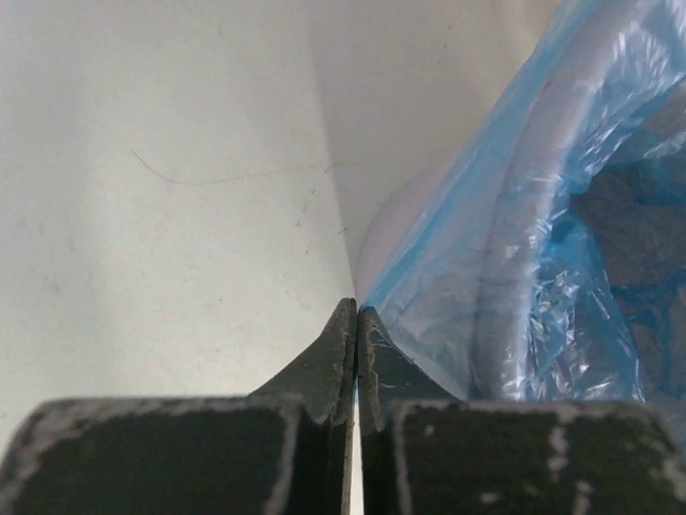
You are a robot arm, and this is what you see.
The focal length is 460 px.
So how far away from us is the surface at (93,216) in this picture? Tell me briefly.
32.6 centimetres from the camera.

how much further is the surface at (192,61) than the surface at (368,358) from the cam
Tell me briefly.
Close to 23.9 centimetres.

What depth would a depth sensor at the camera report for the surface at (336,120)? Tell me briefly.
35.5 centimetres or so.

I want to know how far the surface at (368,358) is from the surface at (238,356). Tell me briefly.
About 26.6 centimetres.

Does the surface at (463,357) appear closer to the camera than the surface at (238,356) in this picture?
yes

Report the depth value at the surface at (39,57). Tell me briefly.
31.8 centimetres from the camera.

